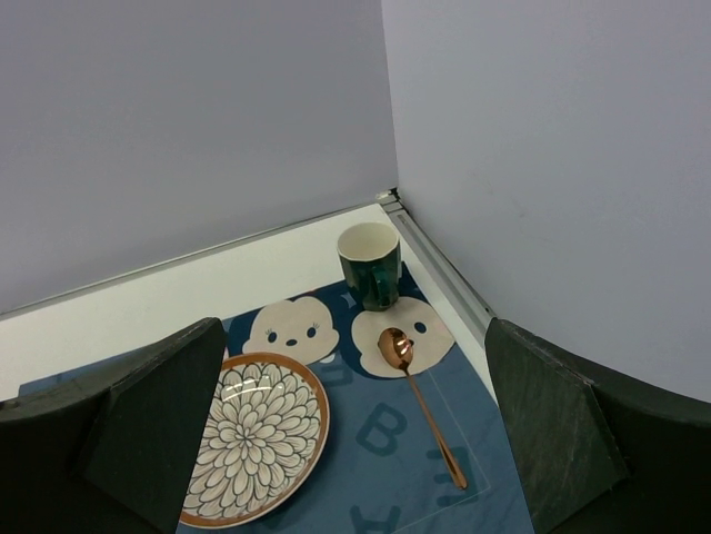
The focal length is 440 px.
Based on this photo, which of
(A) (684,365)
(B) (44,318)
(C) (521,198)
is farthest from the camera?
(B) (44,318)

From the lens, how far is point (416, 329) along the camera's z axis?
58.8 centimetres

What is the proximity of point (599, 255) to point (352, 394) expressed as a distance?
30.8 centimetres

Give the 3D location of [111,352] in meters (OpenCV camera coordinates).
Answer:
(-0.360, 0.130, 0.651)

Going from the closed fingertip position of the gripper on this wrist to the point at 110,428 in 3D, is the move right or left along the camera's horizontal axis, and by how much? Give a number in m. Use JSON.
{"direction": "left", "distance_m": 0.046}

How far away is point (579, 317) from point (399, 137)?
0.459 metres

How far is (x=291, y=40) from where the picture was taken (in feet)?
2.145

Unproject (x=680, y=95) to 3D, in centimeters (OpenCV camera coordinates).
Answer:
(21.1, -10.9, 27.8)

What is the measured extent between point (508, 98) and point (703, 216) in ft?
0.730

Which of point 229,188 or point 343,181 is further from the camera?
point 343,181

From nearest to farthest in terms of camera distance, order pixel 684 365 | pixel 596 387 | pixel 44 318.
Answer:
pixel 596 387, pixel 684 365, pixel 44 318

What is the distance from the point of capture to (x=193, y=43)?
0.618 metres

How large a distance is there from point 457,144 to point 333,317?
29.2 cm

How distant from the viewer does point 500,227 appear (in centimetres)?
54.3

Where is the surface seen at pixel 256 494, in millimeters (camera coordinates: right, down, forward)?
(-99, 236, 448)

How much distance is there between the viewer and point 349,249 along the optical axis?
1.932ft

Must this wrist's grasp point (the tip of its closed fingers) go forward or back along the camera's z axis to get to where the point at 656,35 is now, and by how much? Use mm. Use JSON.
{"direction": "forward", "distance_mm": 132}

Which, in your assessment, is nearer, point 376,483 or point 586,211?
point 586,211

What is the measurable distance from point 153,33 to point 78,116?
0.164 meters

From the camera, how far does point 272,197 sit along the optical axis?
805 mm

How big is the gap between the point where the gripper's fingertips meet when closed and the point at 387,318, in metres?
0.468

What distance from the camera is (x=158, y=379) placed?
0.102m

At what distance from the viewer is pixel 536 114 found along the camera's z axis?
0.413 m

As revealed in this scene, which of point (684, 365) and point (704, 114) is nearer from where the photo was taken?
point (704, 114)

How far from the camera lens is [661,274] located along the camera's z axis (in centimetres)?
33.4

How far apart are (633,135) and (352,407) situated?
38.8cm

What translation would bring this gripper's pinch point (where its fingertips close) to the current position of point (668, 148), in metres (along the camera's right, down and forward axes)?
(0.217, -0.101, 0.148)
